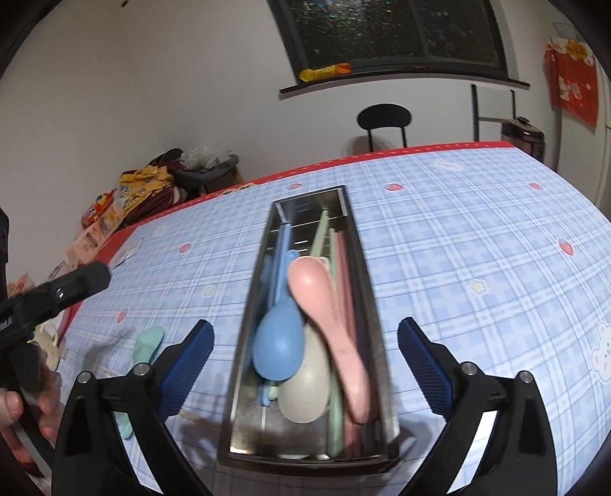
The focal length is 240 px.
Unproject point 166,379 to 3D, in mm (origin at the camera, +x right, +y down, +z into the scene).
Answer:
(-47, 43, 62)

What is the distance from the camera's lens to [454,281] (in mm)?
179

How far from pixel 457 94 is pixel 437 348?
4.611 feet

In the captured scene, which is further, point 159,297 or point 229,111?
point 229,111

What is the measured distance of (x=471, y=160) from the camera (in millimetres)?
341

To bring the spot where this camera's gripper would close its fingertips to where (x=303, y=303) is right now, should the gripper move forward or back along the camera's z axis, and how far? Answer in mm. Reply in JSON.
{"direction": "forward", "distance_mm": 54}

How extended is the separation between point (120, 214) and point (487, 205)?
104.4 cm

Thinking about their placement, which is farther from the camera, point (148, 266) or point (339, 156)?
point (339, 156)

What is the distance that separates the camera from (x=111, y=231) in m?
0.636

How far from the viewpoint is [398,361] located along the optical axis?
0.481ft

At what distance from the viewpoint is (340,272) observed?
0.217m

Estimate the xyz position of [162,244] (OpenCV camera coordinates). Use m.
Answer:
(-0.286, -0.018, 0.412)

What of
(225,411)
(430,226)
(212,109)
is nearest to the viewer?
(225,411)

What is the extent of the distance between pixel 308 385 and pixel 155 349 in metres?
0.183

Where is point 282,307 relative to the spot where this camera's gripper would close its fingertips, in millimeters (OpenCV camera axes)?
(-18, 5, 47)

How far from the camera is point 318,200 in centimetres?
29.1

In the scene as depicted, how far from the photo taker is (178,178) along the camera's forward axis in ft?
2.957

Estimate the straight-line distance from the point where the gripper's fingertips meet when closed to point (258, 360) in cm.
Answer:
4.8

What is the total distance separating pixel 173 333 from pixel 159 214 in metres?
0.482

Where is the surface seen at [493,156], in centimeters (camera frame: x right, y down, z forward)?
(39.3, -20.2, 33.6)

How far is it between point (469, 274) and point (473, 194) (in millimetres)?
159

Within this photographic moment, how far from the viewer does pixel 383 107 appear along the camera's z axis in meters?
0.811

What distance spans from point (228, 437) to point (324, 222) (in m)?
0.243

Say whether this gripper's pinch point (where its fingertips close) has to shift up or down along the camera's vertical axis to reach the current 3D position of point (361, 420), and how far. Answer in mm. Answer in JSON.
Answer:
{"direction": "down", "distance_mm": 62}

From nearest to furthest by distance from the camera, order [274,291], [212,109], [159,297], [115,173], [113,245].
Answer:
[274,291], [159,297], [113,245], [115,173], [212,109]

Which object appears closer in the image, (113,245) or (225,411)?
(225,411)

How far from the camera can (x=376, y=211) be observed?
0.956ft
